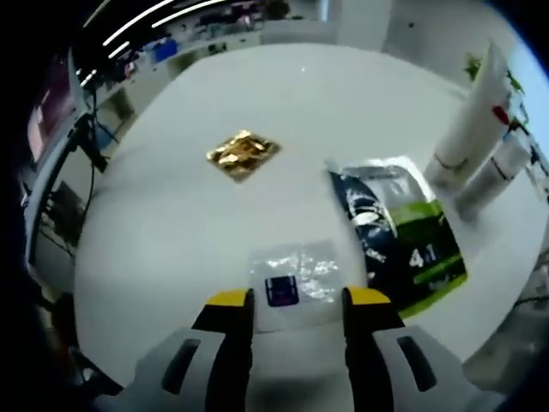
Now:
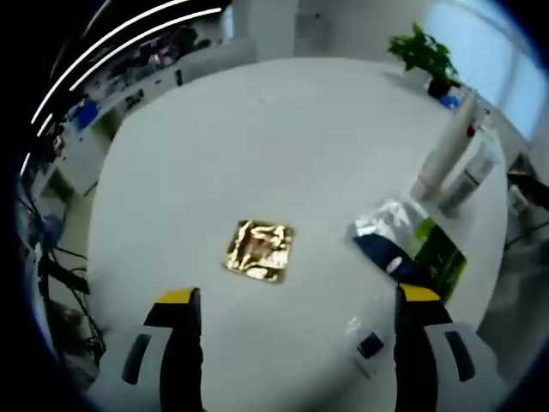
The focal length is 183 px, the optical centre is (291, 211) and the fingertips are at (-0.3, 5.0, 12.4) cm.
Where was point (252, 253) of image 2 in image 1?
[232, 150]
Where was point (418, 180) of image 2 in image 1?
[433, 157]
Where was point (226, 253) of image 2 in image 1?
[214, 147]
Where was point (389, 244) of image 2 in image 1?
[371, 196]
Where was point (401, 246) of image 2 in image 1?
[384, 206]
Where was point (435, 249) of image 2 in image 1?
[429, 234]
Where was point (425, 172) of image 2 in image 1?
[439, 146]
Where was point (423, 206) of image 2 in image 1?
[432, 188]
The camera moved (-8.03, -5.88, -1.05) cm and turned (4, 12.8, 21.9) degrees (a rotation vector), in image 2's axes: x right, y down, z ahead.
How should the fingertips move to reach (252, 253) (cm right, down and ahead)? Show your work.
Match in image 1: (232, 150)
Lens distortion: small
Without the rotation = (232, 150) rotated by (-4, -12.8, -21.9) degrees = (166, 194)
Shift in x = 166 - 252 = -86 px
Pixels from centre = 166 - 291 = -125 px
Depth = (focal length * move right - pixels from centre * move ahead) / shift = (183 * (-8.03) - (-125) * (-1.05)) / (-86) = (-1469.49 - 131.25) / (-86) = -1600.74 / (-86) = 18.6 cm
Right of the camera ≈ -4.1 cm
Down from the camera ≈ 4.5 cm
From the fingertips = (right, down, depth) - fingertips = (-4.1, 4.5, 18.6) - (-0.3, 5.0, 12.4) = (-3.8, -0.5, 6.2) cm
Between the fingers? no
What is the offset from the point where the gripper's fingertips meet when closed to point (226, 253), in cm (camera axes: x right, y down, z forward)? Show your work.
Match in image 1: (214, 147)
Lens distortion: too large to triangulate
Estimated depth ≈ 18.0 cm
Right of the camera ≈ -6.8 cm
Down from the camera ≈ 4.5 cm
From the fingertips = (right, down, depth) - fingertips = (-6.8, 4.5, 18.0) - (-0.3, 5.0, 12.4) = (-6.5, -0.5, 5.6) cm
Between the fingers? no
